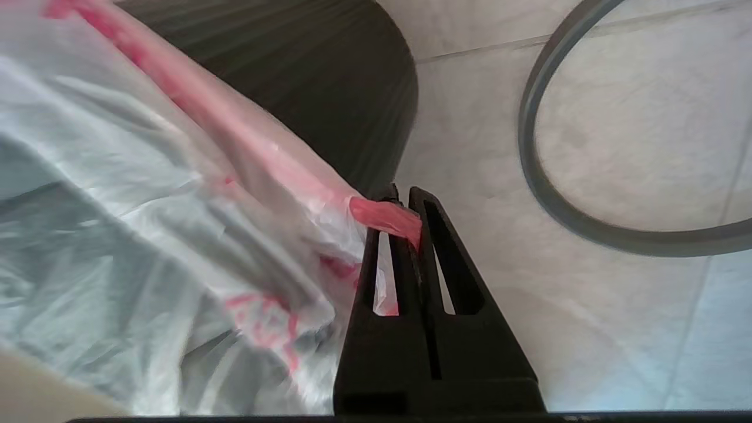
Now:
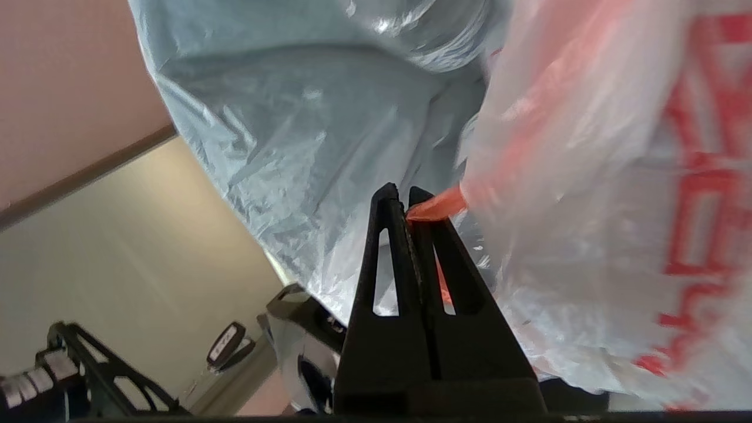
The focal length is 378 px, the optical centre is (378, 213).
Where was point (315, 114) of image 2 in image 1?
[96, 241]
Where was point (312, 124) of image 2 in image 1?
[94, 252]
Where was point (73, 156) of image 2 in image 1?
out of view
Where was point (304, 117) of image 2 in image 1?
[84, 247]
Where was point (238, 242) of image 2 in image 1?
hidden
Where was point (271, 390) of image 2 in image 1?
out of view
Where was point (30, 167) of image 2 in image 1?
out of view
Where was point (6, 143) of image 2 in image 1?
out of view
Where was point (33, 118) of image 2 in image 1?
out of view
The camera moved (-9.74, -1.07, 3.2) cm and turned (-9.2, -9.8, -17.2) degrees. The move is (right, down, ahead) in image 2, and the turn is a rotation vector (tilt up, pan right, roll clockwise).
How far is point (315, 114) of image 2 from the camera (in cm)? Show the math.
Match in image 1: (96, 241)
Lens distortion: small
Without the rotation = (96, 241) rotated by (9.2, 9.8, 17.2) degrees = (194, 113)
Parallax in x = 194 - 315 = -121 px
Pixels from centre = 194 - 378 = -184 px
Depth = (focal length · move right - pixels from centre · move ahead) / parallax = (378 · (-9.74) - (-184) · 3.2) / (-121) = (-3681.72 - (-588.8)) / (-121) = -3092.92 / (-121) = 25.6 cm
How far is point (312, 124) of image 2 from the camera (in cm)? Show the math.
Match in image 1: (94, 252)
Lens distortion: small
Without the rotation = (94, 252) rotated by (9.2, 9.8, 17.2) degrees = (191, 122)
Parallax in x = 191 - 312 = -121 px
Pixels from centre = 191 - 378 = -187 px
Depth = (focal length · move right - pixels from centre · move ahead) / parallax = (378 · (-9.74) - (-187) · 3.2) / (-121) = (-3681.72 - (-598.4)) / (-121) = -3083.32 / (-121) = 25.5 cm
